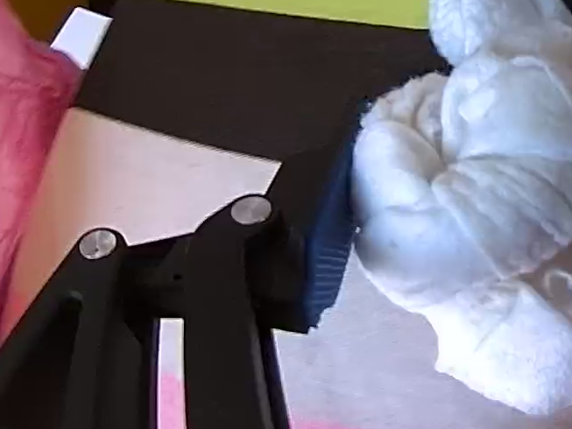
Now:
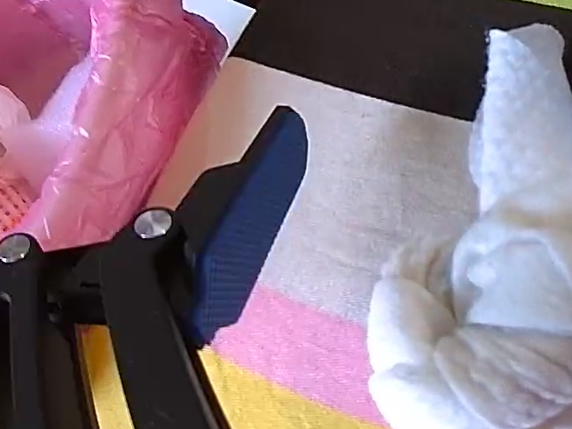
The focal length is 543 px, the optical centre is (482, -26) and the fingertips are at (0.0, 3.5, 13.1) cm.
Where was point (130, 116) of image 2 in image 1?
out of view
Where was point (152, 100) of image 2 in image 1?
[6, 160]
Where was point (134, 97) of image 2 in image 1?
out of view
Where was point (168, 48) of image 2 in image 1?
[11, 105]
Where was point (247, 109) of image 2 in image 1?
[86, 166]
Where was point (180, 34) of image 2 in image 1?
[23, 88]
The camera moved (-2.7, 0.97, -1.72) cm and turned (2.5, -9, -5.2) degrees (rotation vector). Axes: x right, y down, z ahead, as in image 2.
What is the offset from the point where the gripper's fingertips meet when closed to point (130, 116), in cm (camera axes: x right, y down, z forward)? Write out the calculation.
Same point in image 1: out of view, so can't triangulate
Depth by eye ≈ 12.0 cm
Right of the camera ≈ -9.5 cm
Down from the camera ≈ 3.9 cm
From the fingertips = (right, down, depth) − fingertips = (-9.5, 3.9, 12.0) − (0.0, 3.5, 13.1) = (-9.5, 0.4, -1.1) cm
Between the fingers? no
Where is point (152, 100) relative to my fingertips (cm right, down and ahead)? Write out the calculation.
Same point in image 1: (6, 160)
Lens distortion: too large to triangulate
Depth by eye ≈ 13.2 cm
Right of the camera ≈ -9.5 cm
Down from the camera ≈ 3.6 cm
From the fingertips = (right, down, depth) − fingertips = (-9.5, 3.6, 13.2) − (0.0, 3.5, 13.1) = (-9.5, 0.1, 0.1) cm
Between the fingers? no
